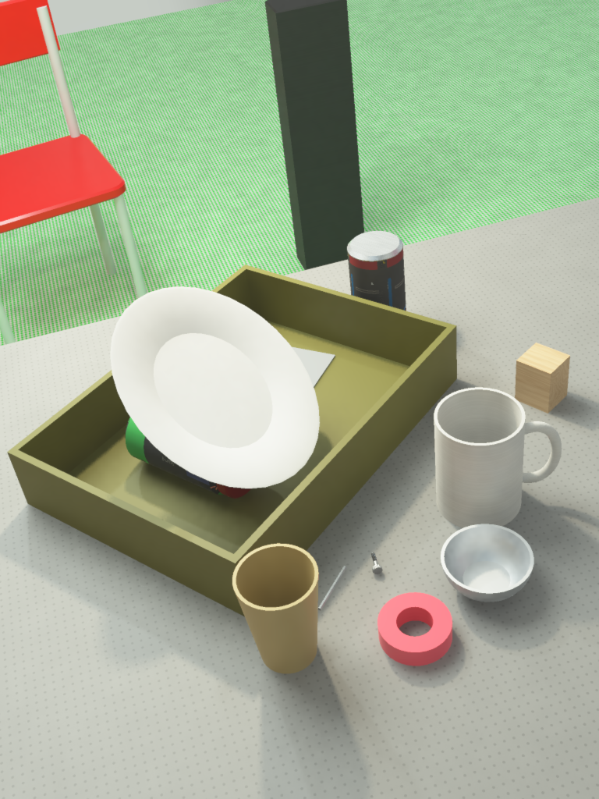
The estimated distance from the bowl at (487, 562) to the cup at (279, 587) is 201 millimetres.
When the plate at (214, 387) and the cup at (279, 587) are compared by camera distance, the farther is the plate.
Depth-wise, of the point at (352, 168) and the point at (167, 560), the nearer is the point at (167, 560).
Seen from the camera, the point at (300, 561) lies at a depth of 828 millimetres.
From the lens, the bowl at (487, 562) is about 913 millimetres away.
